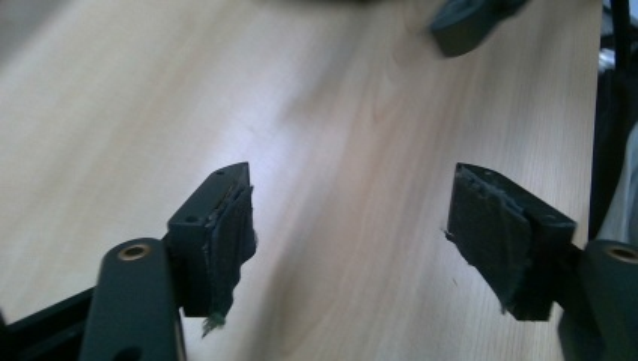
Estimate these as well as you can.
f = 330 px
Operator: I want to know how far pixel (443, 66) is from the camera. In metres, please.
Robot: About 0.220 m
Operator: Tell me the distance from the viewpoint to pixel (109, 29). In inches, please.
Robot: About 8.2 in
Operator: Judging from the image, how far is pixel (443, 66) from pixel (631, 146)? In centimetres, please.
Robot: About 12.8 cm
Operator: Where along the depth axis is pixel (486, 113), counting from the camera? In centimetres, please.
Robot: About 20.8 cm
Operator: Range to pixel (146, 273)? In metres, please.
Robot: About 0.060 m
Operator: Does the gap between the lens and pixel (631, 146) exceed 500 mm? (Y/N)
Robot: N
